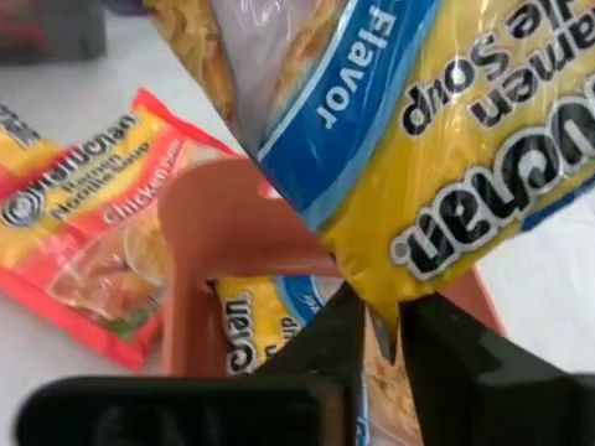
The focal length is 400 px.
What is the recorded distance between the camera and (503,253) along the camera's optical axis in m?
0.30

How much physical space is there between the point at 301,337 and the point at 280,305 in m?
0.10

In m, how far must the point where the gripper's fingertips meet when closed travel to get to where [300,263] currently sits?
0.14

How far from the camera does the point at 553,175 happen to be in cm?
7.2

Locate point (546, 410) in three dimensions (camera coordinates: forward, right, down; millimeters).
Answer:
(38, 25, 19)

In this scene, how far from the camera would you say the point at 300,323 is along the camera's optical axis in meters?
0.16

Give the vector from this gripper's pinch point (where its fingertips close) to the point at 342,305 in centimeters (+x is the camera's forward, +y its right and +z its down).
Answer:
(-2.2, -1.2, -0.1)

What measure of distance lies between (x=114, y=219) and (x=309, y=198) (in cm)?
17.2

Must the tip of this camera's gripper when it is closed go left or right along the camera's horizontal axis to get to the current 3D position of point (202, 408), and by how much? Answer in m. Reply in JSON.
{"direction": "left", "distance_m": 0.030}

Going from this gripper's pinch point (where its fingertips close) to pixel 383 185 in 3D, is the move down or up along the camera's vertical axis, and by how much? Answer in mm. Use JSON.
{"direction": "up", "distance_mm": 27}

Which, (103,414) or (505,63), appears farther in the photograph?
(505,63)

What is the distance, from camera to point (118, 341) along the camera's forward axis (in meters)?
0.20

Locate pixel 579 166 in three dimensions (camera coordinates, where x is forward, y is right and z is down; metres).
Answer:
(0.071, 0.054, -0.011)

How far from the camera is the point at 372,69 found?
7.8cm

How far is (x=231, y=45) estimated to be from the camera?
8.5 centimetres

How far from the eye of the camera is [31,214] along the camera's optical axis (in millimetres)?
225

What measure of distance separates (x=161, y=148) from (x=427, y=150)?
0.21 metres

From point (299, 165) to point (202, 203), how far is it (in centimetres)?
12.7

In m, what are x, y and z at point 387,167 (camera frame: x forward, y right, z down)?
(0.079, 0.018, -0.011)

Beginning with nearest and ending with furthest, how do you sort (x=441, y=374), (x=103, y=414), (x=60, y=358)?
1. (x=103, y=414)
2. (x=441, y=374)
3. (x=60, y=358)

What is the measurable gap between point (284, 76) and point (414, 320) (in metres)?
0.06

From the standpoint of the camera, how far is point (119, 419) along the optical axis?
0.122 ft

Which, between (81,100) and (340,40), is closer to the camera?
(340,40)

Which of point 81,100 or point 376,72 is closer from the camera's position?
point 376,72

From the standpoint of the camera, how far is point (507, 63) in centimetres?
7.4

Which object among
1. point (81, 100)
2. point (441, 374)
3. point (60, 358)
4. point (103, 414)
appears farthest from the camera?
point (81, 100)

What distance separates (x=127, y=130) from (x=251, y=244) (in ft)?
0.36
